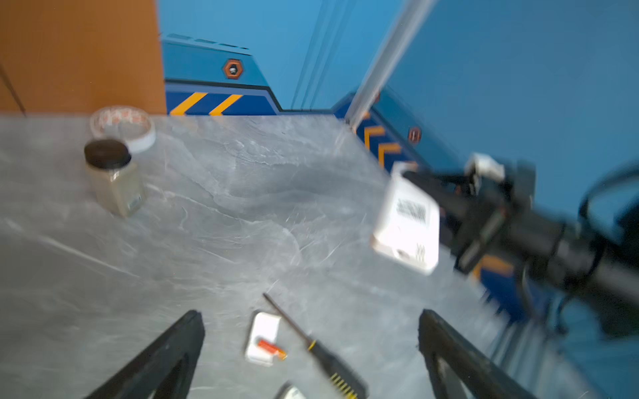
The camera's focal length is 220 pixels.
If the photo were cut vertically halfway between the orange-red battery seen at (x=271, y=348) and the bottle seen at (x=111, y=169), would the bottle seen at (x=111, y=169) be on the right or left piece? Answer: Left.
If the bottle seen at (x=111, y=169) were pushed straight toward the orange-red battery seen at (x=271, y=348), which way would it move from the camera's view, right or left? Answer: Right.
